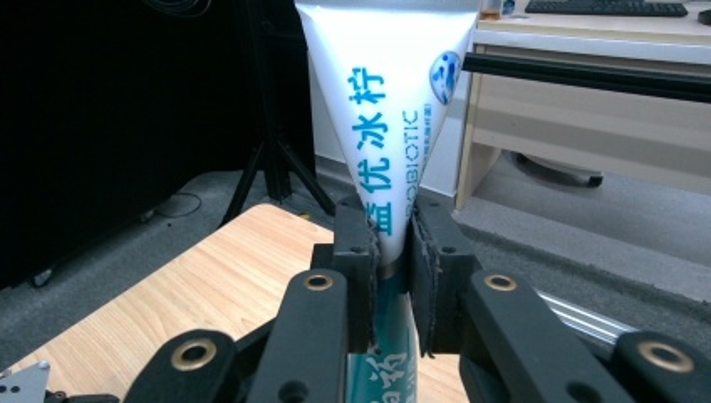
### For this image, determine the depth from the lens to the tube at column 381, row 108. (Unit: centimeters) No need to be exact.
8 cm.

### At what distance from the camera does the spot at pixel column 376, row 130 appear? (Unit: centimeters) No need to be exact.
8 cm.

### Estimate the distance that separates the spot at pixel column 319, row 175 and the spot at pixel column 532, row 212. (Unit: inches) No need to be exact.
39 in.

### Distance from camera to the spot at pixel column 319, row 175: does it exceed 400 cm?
No.

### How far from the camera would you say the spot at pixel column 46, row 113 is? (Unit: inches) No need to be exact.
43 in.

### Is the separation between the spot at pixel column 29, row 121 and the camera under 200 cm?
Yes.

